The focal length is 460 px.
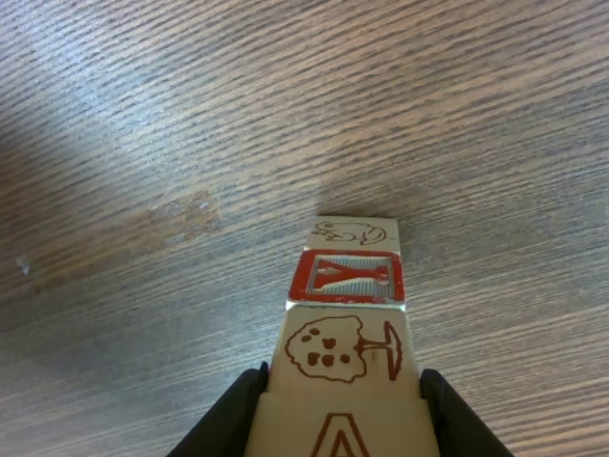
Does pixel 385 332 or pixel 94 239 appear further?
pixel 94 239

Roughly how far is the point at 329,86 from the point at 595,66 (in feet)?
0.278

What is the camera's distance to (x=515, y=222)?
158 millimetres

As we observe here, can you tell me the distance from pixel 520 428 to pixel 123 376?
179mm

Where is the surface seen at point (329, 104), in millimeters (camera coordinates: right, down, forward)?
(9, -42, 152)

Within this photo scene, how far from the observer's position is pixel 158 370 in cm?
20.8

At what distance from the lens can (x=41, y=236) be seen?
7.45 inches

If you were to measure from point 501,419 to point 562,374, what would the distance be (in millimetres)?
33

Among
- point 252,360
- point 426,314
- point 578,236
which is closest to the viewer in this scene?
point 578,236

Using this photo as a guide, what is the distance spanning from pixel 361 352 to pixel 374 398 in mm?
14

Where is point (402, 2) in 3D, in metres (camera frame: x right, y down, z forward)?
(0.030, -0.070, 0.137)

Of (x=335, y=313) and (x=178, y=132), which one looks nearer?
(x=335, y=313)

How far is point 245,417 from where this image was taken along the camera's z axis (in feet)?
0.247

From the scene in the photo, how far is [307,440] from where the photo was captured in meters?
0.071

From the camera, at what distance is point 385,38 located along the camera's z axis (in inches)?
5.57

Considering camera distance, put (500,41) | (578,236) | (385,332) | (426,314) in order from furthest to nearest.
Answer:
(426,314), (578,236), (500,41), (385,332)

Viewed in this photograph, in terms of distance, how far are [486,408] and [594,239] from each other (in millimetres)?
87

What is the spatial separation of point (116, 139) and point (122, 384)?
0.114m

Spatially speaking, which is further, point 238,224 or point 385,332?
point 238,224

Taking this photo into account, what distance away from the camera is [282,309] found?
18.6 centimetres

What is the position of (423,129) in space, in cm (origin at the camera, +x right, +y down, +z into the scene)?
(4.0, -3.3, 15.0)

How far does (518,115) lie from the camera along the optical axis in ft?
0.472

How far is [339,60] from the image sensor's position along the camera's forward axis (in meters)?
0.146
